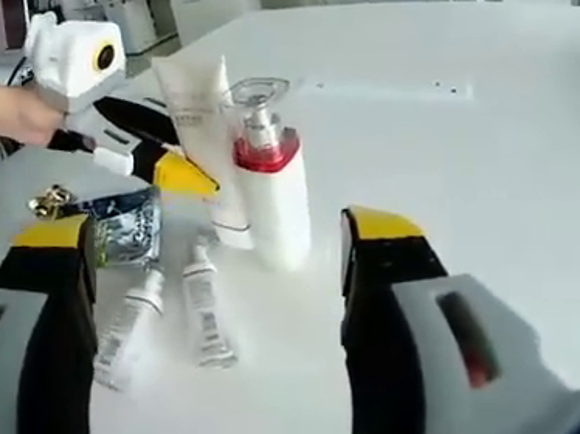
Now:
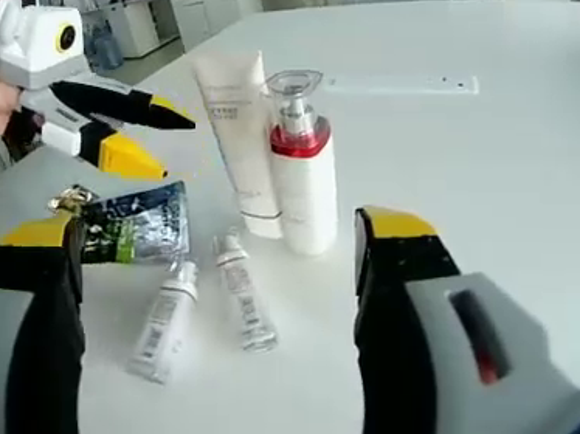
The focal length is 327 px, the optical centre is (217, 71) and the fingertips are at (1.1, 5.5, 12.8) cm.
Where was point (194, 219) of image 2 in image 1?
[167, 225]
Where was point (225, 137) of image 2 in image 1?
[191, 145]
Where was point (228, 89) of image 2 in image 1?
[191, 96]
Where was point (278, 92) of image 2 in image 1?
[240, 102]
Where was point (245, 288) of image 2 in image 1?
[208, 303]
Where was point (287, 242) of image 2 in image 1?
[258, 255]
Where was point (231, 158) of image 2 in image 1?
[198, 167]
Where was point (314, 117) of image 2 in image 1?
[279, 128]
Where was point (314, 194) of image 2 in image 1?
[280, 209]
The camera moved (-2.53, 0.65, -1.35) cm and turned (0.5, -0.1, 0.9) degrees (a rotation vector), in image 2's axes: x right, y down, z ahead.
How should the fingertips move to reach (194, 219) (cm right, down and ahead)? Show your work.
Match in image 1: (167, 225)
Lens distortion: too large to triangulate
Depth by eye ~ 33.1 cm
Right of the camera ~ -2.5 cm
Down from the camera ~ 16.2 cm
From the fingertips = (right, down, depth) - fingertips = (-2.5, 16.2, 33.1) - (1.1, 5.5, 12.8) = (-3.6, 10.7, 20.3) cm
Between the fingers? no
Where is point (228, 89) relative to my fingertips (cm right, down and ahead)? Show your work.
Match in image 1: (191, 96)
Lens distortion: small
Without the rotation = (191, 96) rotated by (-0.5, 0.1, -0.9) degrees = (192, 99)
Shift in x = 192 - 228 = -36 px
Pixels from centre = 192 - 217 = -25 px
Depth = (focal length * move right - pixels from centre * move ahead) / shift = (327 * (-2.53) - (-25) * (-1.35)) / (-36) = (-827.31 - 33.75) / (-36) = -861.06 / (-36) = 23.9 cm
Right of the camera = (x - centre x) * depth / focal length = (228 - 217) * 23.9 / 327 = 0.8 cm
Down from the camera = (y - centre y) * depth / focal length = (89 - 71) * 23.9 / 327 = 1.3 cm
From the fingertips = (right, down, depth) - fingertips = (0.8, 1.3, 23.9) - (1.1, 5.5, 12.8) = (-0.3, -4.2, 11.1) cm
Between the fingers? no
